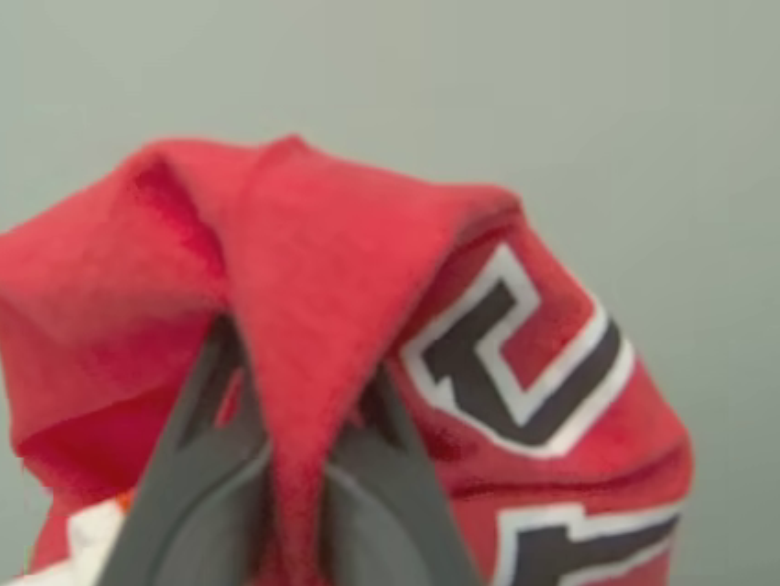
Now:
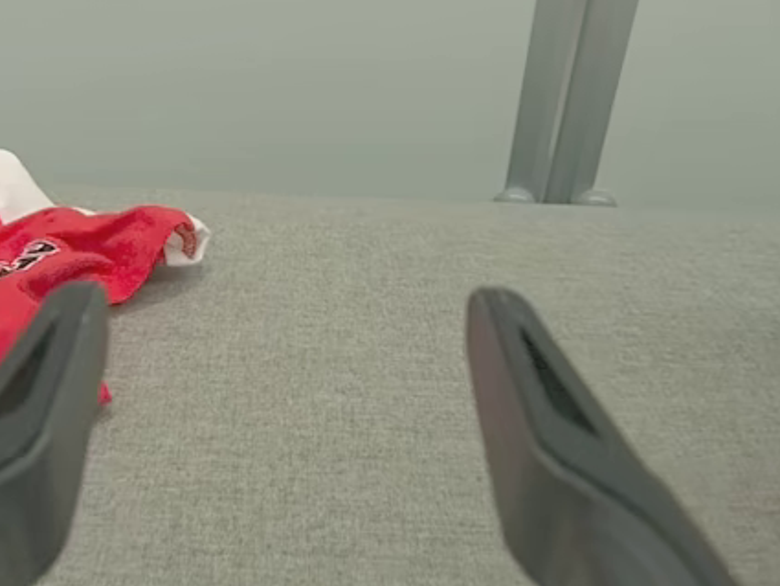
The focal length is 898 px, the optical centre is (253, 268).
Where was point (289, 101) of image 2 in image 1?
[721, 362]
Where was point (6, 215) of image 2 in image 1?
out of view
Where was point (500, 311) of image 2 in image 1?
moved
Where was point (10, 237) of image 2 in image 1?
out of view
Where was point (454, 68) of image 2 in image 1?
out of view
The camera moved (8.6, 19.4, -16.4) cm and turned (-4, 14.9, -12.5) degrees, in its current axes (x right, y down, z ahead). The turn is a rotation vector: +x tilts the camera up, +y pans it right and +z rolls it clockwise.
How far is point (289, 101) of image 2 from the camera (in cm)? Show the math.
In image 1: (721, 362)
Lens distortion: small
With the camera's turn undone = (721, 362) rotated by (4, -14.9, 12.5) degrees = (432, 359)
Disparity in y = 359 - 101 = 258 px
Pixels from centre = 359 - 268 = 91 px
Depth = (focal length * move down - pixels from centre * move ahead) / disparity = (898 * 19.4 - 91 * (-16.4)) / 258 = (17421.2 - (-1492.4)) / 258 = 18913.6 / 258 = 73.3 cm
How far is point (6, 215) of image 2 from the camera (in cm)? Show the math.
In image 1: out of view, so can't triangulate
Estimated depth ~ 39.5 cm
